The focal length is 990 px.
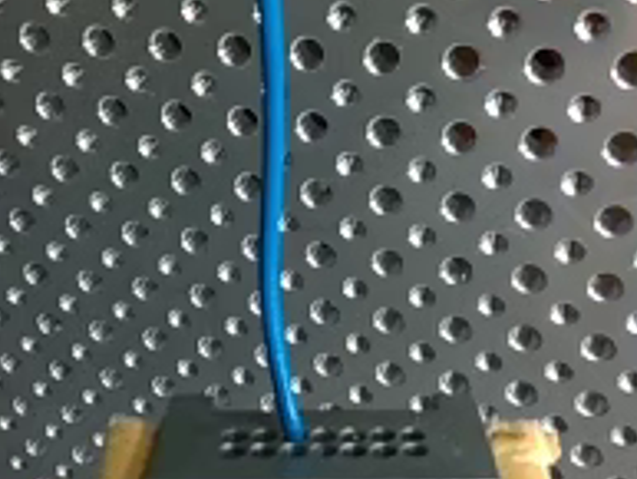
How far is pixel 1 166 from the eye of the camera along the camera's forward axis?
1.024 ft

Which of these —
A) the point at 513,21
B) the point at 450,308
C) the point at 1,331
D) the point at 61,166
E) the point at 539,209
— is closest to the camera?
the point at 513,21

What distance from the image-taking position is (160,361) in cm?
33.2

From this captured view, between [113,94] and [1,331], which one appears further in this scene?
[1,331]

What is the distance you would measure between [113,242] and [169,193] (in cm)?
3.0

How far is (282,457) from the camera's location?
116 mm

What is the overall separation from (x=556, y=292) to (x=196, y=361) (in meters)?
0.121

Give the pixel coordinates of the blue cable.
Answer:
[275, 219]

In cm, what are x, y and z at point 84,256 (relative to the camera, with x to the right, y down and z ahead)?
(-7.5, 0.5, 31.9)

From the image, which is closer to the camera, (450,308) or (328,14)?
(328,14)

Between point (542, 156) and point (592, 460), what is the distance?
103 mm

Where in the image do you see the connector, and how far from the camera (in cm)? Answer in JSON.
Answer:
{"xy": [321, 460], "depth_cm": 11.5}

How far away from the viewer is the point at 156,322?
1.063ft

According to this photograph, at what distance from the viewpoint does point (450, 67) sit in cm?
25.3

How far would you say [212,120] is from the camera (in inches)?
11.00

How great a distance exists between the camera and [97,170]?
30.0 cm

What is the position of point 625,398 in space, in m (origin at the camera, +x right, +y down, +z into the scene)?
(0.088, 0.046, 0.284)

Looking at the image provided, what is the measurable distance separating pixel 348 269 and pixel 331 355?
3.4 centimetres

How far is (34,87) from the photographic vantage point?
29.2 cm
